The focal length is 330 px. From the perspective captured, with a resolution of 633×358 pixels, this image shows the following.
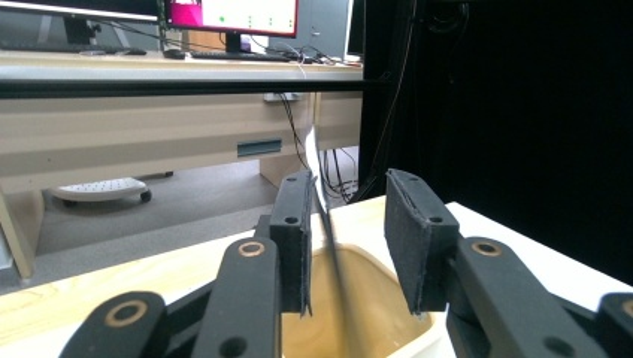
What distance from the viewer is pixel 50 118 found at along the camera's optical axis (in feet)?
3.40

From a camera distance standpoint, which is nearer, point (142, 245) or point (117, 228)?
point (142, 245)

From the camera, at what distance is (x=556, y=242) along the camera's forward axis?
1.07 meters

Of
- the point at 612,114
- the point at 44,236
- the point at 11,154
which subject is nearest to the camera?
the point at 612,114

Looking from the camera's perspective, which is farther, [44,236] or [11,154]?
[44,236]

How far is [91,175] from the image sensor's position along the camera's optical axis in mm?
1172

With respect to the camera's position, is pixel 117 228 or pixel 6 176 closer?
pixel 6 176

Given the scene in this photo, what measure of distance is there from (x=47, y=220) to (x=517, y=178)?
2027 mm

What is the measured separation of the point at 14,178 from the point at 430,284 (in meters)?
1.41

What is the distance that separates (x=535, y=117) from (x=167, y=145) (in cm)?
132.7

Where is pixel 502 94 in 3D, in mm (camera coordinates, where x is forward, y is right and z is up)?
(1155, 663, 302)

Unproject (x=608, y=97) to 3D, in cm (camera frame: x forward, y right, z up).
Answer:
(89.8, 81.2, 22.7)

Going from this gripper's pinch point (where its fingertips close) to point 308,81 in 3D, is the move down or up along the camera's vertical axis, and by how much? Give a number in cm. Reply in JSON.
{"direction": "up", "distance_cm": 34.8}

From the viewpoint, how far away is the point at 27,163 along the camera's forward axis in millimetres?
1054

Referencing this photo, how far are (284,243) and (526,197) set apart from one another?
1292mm

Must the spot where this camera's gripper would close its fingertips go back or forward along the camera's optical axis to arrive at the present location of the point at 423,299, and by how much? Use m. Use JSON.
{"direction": "back", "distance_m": 0.032}

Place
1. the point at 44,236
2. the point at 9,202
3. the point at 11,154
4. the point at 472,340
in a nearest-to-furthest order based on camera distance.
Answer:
the point at 472,340
the point at 11,154
the point at 9,202
the point at 44,236

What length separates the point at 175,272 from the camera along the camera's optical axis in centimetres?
33.3

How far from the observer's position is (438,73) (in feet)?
4.36

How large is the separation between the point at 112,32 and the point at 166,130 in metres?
0.87

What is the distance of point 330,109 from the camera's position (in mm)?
1585

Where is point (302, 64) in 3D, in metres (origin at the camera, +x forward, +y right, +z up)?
(1.435, -0.066, 0.506)

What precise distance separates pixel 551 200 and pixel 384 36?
0.82 m

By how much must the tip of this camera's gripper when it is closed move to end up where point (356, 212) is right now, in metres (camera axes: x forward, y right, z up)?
(0.371, 0.048, -0.043)

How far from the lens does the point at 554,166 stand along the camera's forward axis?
1.04m

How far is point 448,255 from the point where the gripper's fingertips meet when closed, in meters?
0.04

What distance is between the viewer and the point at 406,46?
1.23 meters
